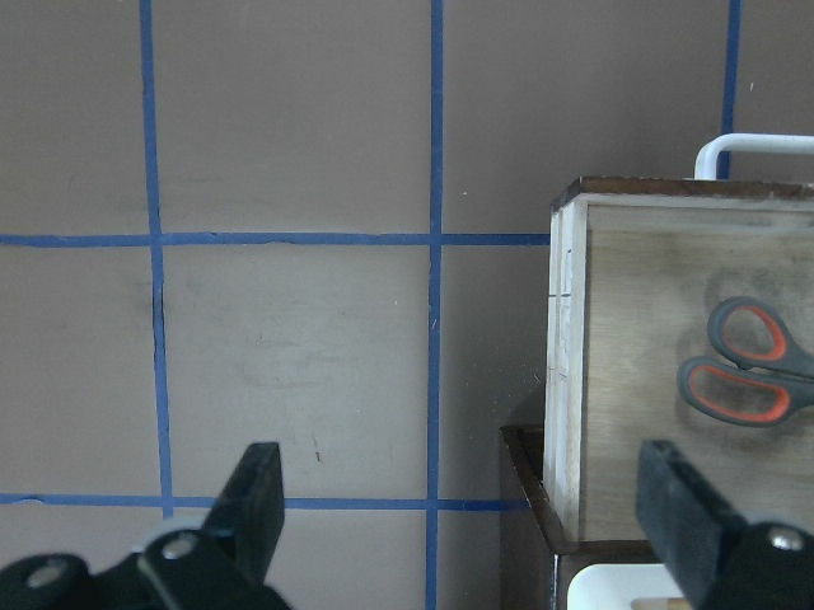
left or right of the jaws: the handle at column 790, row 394 Right
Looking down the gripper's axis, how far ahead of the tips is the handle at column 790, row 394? 23 centimetres
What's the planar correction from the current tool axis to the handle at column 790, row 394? Right: 23 centimetres and down: 7 centimetres
